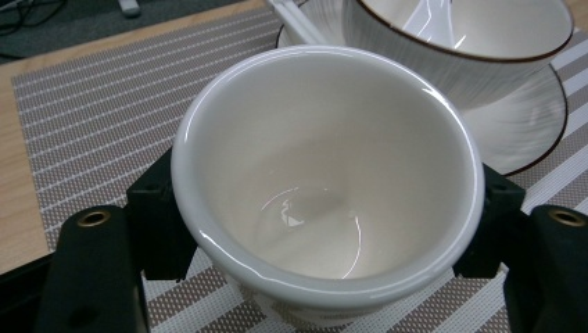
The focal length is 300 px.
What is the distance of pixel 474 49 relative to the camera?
188 millimetres

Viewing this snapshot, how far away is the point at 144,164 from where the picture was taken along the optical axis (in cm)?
17.5

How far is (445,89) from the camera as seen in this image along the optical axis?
144 millimetres

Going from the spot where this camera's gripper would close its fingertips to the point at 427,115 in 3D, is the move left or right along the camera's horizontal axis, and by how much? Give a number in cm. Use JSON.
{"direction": "right", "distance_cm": 3.5}

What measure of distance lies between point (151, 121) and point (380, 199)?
154 millimetres

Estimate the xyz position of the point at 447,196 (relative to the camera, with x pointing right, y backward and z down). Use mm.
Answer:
(41, -81, 8)

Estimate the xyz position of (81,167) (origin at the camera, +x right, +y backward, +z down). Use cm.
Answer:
(-12.2, -17.1, 0.0)

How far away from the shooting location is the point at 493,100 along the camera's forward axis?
15.4cm

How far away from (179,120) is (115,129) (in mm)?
39

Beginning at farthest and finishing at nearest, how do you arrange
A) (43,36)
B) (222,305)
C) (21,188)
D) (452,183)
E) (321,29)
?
(43,36)
(321,29)
(21,188)
(222,305)
(452,183)

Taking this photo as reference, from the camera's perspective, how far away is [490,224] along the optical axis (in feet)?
0.252

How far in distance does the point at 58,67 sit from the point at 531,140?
1.021 feet

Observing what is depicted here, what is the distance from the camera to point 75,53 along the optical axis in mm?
220

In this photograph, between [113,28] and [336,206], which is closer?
[336,206]

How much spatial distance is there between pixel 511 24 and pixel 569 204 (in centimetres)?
11.3

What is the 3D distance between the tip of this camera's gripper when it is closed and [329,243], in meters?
0.037

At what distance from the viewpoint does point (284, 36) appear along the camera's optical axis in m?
0.199

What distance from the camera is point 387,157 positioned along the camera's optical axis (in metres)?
0.104

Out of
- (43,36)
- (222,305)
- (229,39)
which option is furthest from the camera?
(43,36)

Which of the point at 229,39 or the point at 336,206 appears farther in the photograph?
the point at 229,39

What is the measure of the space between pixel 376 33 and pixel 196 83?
128 mm

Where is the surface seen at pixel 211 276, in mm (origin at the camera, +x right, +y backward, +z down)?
(-40, -145, 53)

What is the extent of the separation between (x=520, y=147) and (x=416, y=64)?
0.089m

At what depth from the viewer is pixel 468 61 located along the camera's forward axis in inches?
5.04

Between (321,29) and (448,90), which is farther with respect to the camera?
(321,29)

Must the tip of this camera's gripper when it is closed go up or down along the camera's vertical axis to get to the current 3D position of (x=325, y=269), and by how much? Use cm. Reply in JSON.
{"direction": "down", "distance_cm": 4.3}

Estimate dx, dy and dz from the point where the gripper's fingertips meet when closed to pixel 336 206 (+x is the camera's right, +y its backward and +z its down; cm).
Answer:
(1.3, -1.6, 2.1)
